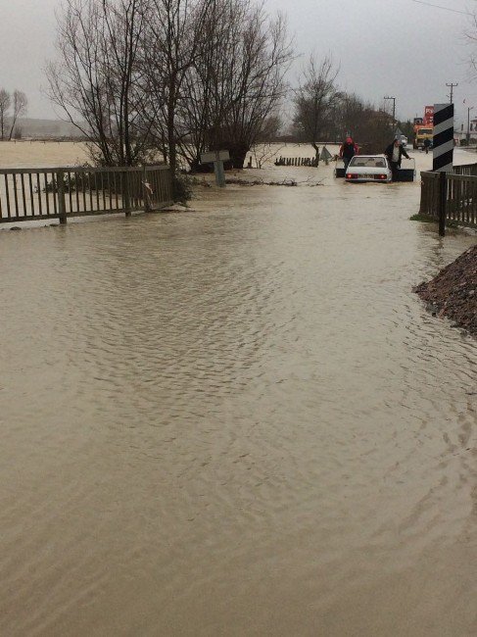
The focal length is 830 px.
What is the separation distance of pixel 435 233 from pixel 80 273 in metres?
7.01

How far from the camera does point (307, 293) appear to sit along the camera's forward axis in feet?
28.8

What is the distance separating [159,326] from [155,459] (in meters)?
3.15

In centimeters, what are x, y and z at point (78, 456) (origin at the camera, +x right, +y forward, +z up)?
(-82, 425, -71)

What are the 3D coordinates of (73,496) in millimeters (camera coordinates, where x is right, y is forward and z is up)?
(-748, 3771, -808)

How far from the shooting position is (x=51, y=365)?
6.02m

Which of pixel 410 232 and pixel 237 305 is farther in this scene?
pixel 410 232

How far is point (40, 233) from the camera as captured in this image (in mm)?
15211

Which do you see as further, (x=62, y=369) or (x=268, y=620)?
(x=62, y=369)

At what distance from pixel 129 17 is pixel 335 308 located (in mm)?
18141

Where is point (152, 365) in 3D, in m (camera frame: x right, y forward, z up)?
(-0.62, 5.98, -0.34)

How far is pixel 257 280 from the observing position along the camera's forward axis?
9.66m

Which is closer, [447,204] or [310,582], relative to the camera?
[310,582]

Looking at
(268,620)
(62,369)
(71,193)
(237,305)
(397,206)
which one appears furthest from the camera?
(397,206)

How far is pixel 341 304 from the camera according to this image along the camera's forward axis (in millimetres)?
8234

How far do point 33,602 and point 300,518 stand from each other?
118 cm

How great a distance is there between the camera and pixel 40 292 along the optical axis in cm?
892

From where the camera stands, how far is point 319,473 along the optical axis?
4055 millimetres

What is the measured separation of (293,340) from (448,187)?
31.6ft

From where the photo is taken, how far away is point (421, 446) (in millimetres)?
4391

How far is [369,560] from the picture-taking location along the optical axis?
126 inches

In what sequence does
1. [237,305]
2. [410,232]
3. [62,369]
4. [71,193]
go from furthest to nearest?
[71,193] > [410,232] > [237,305] > [62,369]

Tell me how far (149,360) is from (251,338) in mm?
1042
